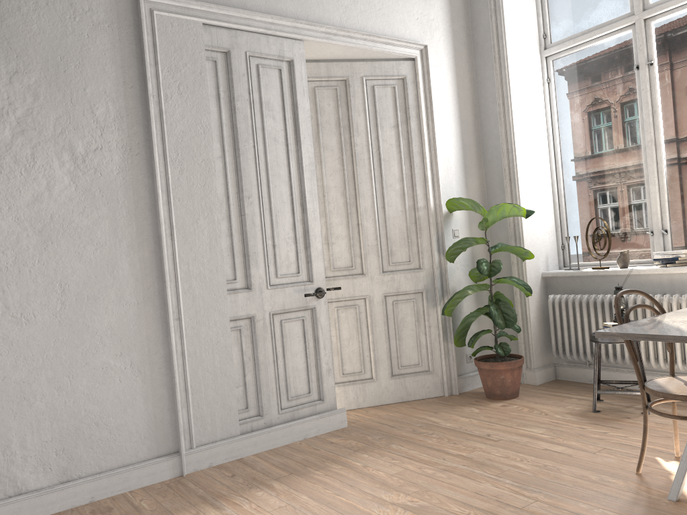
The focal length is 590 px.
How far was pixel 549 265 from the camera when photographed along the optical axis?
5.25m

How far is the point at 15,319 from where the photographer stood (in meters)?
3.14

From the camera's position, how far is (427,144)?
195 inches

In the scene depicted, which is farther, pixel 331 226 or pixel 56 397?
pixel 331 226

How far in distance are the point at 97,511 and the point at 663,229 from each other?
4331mm

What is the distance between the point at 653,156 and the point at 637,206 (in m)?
0.41

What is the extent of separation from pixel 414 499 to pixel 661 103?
140 inches

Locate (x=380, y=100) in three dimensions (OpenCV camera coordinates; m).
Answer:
(0.30, -1.33, 4.88)

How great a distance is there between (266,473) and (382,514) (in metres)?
0.95

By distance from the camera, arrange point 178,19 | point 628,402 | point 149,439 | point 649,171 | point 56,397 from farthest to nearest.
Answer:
1. point 649,171
2. point 628,402
3. point 178,19
4. point 149,439
5. point 56,397

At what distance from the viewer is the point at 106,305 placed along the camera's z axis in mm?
3413

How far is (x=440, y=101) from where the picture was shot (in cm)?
507

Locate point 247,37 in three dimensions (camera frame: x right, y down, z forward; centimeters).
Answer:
(-65, -153, 404)

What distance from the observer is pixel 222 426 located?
12.4 ft

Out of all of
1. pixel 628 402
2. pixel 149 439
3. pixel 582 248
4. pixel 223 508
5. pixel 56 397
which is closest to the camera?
pixel 223 508

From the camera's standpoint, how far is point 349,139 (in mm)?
4819

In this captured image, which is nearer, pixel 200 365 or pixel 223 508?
pixel 223 508

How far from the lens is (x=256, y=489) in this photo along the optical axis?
10.7 feet

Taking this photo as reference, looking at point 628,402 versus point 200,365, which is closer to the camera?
point 200,365

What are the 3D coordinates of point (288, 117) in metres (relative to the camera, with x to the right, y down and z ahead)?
(-0.39, -1.03, 4.23)

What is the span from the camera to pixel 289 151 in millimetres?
4208

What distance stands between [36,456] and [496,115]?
4.27 meters

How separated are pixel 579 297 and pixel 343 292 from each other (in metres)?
1.91
